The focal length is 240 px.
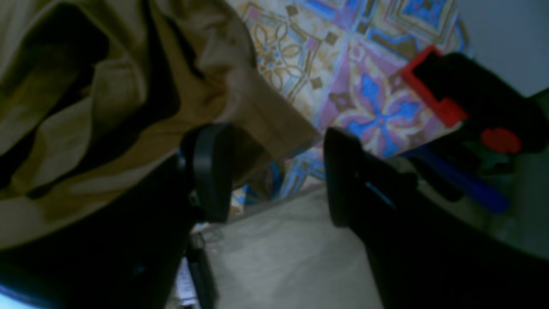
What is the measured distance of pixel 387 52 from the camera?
16.6 cm

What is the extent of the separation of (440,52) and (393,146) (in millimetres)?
76

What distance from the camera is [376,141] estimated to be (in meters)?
0.17

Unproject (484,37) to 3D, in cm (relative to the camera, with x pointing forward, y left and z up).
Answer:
(17.3, -15.7, 8.8)

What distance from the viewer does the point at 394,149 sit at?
6.65 inches

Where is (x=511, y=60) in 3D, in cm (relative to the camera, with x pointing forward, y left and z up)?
(17.6, -18.1, 7.2)

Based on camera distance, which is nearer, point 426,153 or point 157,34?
point 157,34

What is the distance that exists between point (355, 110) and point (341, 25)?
0.06 m

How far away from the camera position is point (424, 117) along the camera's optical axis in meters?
0.17

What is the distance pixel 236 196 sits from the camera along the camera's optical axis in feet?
0.52

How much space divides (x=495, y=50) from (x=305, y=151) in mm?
165

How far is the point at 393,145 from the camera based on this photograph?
16.9 cm

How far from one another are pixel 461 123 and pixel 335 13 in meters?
0.12

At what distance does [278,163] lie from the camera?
16.2 centimetres

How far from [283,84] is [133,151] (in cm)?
10.2

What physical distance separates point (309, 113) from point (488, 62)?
14.4 centimetres

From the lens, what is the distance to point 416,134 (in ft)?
0.56

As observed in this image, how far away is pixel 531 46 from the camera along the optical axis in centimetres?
17.8

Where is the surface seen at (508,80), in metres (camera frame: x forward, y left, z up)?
(0.177, -0.179, 0.057)
